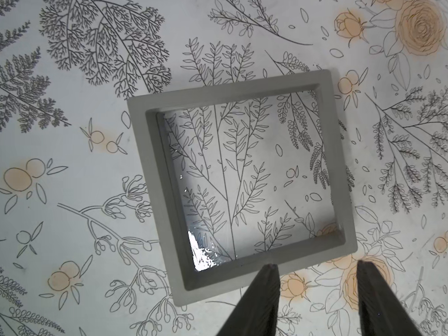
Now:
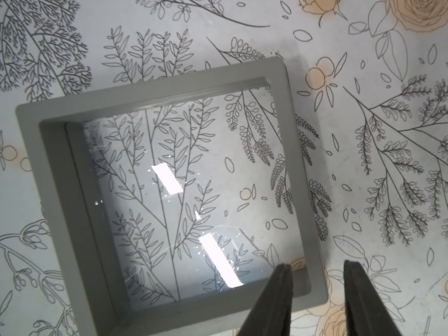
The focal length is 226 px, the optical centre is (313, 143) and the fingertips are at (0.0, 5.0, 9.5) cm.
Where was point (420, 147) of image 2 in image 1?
[418, 139]
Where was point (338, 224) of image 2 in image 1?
[359, 197]
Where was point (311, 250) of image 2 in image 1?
[344, 215]
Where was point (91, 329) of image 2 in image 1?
[179, 280]
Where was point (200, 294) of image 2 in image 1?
[252, 254]
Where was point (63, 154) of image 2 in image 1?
[155, 138]
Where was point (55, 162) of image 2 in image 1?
[151, 144]
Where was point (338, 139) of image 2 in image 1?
[360, 132]
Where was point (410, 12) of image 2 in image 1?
[412, 41]
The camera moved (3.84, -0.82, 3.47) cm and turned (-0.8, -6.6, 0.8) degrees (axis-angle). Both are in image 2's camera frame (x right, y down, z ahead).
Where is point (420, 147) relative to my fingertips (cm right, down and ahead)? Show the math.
Match in image 1: (418, 139)
Lens distortion: small
Corrected for the turn = (418, 139) rotated by (0.8, 6.6, -0.8) degrees = (452, 134)
Parallax in x = 452 − 420 = 32 px
Pixels from centre = 452 − 313 = 139 px
Depth = (focal length × move right − pixels from centre × move ahead) ÷ parallax = (226 × 3.84 − 139 × 3.47) ÷ 32 = (867.84 − 482.33) ÷ 32 = 385.51 ÷ 32 = 12.0 cm
Right of the camera = (x − centre x) × depth ÷ focal length = (420 − 313) × 12.0 ÷ 226 = 5.7 cm
Down from the camera = (y − centre y) × depth ÷ focal length = (147 − 143) × 12.0 ÷ 226 = 0.2 cm
From the fingertips = (right, down, depth) − fingertips = (5.7, 0.2, 12.0) − (0.0, 5.0, 9.5) = (5.7, -4.8, 2.5) cm
Between the fingers? no
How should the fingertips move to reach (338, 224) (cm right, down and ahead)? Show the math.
Match in image 1: (359, 197)
Lens distortion: small
Corrected for the turn = (359, 197) rotated by (0.8, 6.6, -0.8) degrees = (387, 194)
Parallax in x = 387 − 338 = 49 px
Pixels from centre = 387 − 313 = 74 px
Depth = (focal length × move right − pixels from centre × move ahead) ÷ parallax = (226 × 3.84 − 74 × 3.47) ÷ 49 = (867.84 − 256.78) ÷ 49 = 611.06 ÷ 49 = 12.5 cm
Right of the camera ≈ 1.3 cm
Down from the camera ≈ 4.2 cm
From the fingertips = (right, down, depth) − fingertips = (1.3, 4.2, 12.5) − (0.0, 5.0, 9.5) = (1.3, -0.8, 3.0) cm
Between the fingers? no
